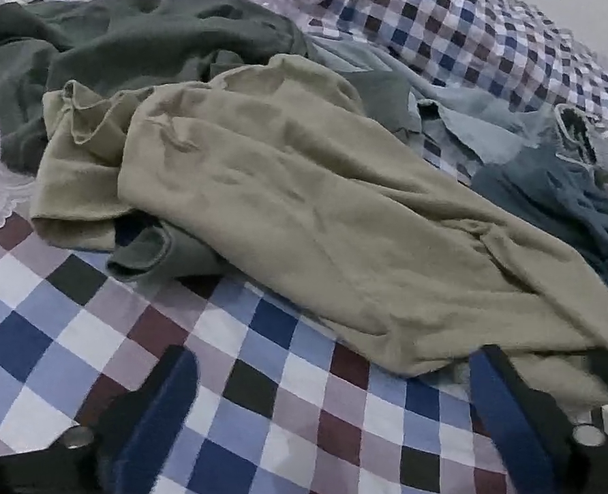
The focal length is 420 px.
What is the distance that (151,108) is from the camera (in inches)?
8.78

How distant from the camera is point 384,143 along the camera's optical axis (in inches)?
12.49

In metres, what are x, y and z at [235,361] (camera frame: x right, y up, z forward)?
(-0.033, -0.054, 0.193)

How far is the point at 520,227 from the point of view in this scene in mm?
249

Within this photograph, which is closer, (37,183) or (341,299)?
(37,183)

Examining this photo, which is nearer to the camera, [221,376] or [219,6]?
[221,376]

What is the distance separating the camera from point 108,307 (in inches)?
7.06

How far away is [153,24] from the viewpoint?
11.17 inches

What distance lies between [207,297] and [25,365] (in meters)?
0.101

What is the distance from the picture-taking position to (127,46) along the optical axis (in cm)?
26.8

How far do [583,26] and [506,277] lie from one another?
1107 mm

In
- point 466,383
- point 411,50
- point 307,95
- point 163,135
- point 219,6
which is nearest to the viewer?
point 163,135

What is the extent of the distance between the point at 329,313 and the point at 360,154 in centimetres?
13.1

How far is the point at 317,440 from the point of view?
181mm

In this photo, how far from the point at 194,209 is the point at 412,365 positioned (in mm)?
148

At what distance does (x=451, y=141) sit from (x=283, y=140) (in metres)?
0.302

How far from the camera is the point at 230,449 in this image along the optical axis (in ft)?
0.513

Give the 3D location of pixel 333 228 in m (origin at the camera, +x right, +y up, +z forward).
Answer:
(0.018, 0.011, 0.250)

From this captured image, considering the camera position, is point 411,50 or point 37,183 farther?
point 411,50

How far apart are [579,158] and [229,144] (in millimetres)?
561

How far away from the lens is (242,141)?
234mm

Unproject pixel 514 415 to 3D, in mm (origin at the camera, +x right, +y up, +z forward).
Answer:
(46, -38, 79)

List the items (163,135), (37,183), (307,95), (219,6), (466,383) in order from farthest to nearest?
(219,6) > (307,95) > (466,383) > (163,135) > (37,183)
